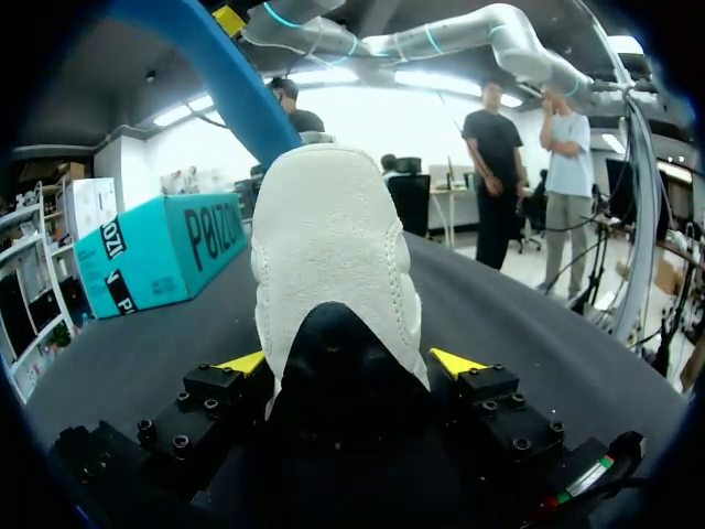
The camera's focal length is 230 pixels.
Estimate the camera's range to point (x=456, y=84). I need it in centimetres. 249.7
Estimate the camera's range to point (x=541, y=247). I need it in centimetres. 236.7
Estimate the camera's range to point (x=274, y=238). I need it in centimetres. 8.3
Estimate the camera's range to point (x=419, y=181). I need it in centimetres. 192.7
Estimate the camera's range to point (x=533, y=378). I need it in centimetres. 9.6
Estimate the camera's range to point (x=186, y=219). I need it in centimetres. 29.3
